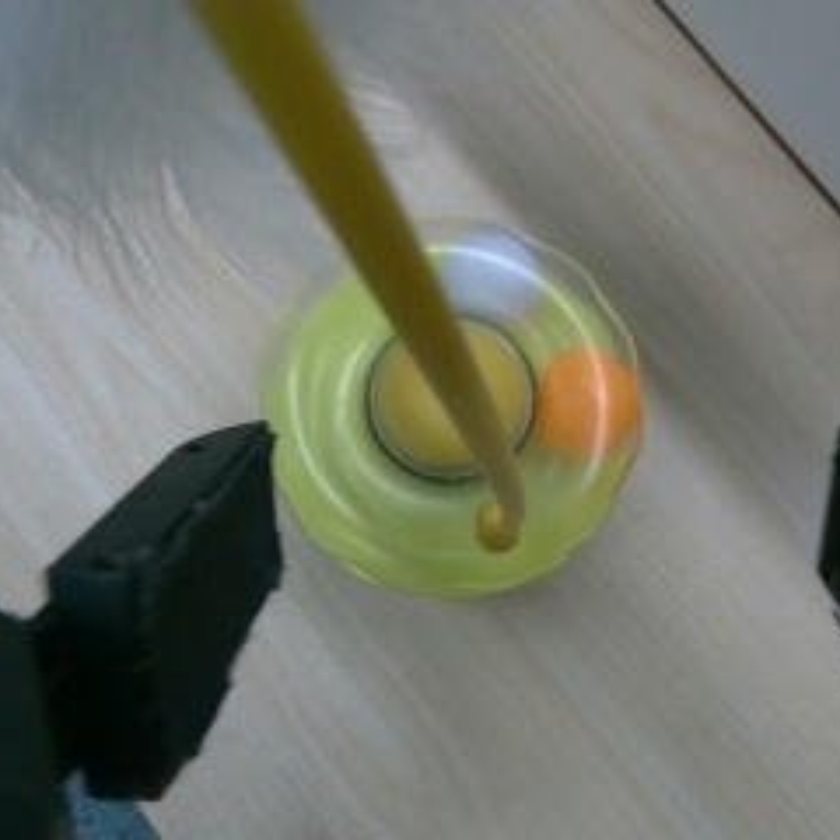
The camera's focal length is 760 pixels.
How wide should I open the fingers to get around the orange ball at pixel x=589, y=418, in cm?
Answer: About 2.3 centimeters.
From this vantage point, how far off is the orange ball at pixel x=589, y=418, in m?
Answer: About 0.168 meters.
